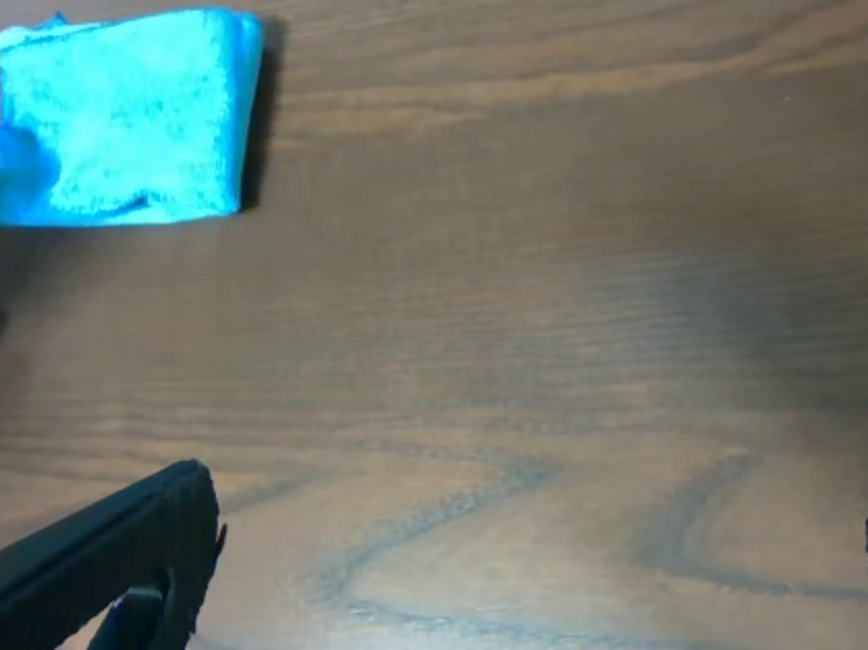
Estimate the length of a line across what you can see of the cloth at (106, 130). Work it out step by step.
Actual span ~ 11.4 cm
Opposite edges: (106, 23), (106, 225)
Span in pixels = 225 - 23 = 202 px
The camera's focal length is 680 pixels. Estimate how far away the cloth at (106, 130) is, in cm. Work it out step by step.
Depth = focal length * actual span / span in pixels = 680 * 11.4 / 202 = 38.4 cm
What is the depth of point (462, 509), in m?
0.28
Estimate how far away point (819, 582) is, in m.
0.24
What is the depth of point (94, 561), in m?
0.07
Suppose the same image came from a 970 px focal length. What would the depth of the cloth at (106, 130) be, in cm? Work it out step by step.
Depth = focal length * actual span / span in pixels = 970 * 11.4 / 202 = 54.7 cm
